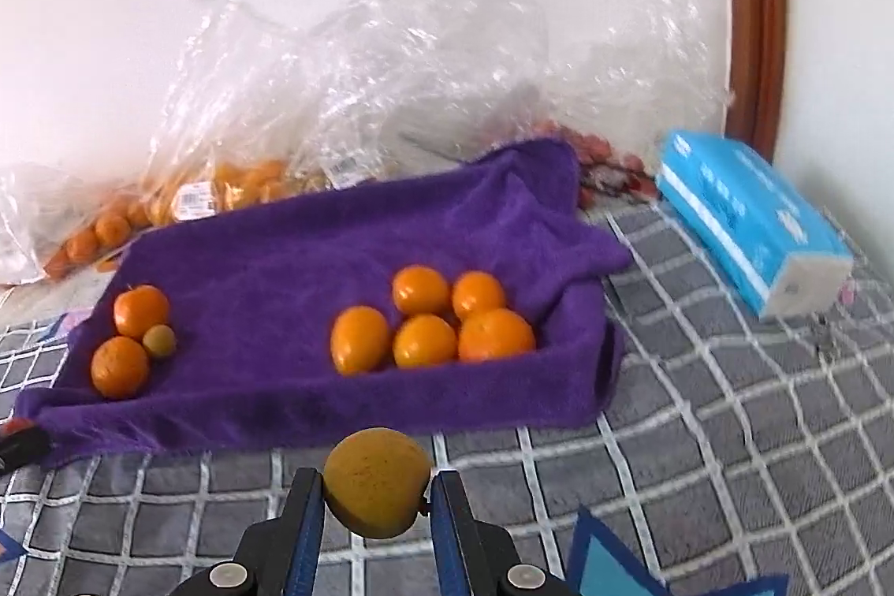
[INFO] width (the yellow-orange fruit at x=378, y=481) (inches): 1.0
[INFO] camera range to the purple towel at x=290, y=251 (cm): 38.0
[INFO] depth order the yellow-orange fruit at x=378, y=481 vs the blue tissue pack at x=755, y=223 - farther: blue tissue pack
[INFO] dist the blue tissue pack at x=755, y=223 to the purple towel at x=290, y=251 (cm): 34.1
